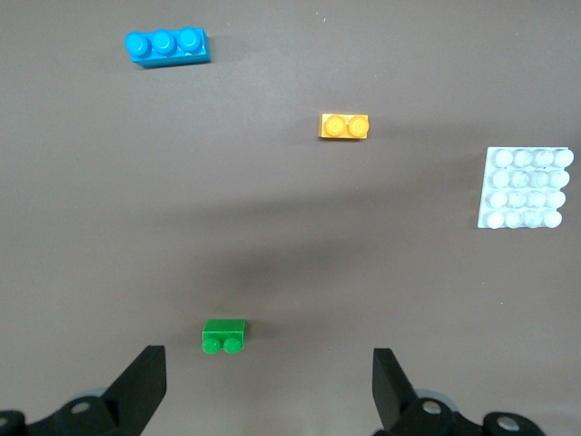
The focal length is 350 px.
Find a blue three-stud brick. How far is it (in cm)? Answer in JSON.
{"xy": [162, 47], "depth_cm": 41.6}
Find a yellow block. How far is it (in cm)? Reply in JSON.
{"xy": [339, 126], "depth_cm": 46.0}
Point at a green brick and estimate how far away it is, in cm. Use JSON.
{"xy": [222, 333], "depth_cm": 54.4}
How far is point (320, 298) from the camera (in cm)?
57.1
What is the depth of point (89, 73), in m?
0.47
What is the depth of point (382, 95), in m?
0.50
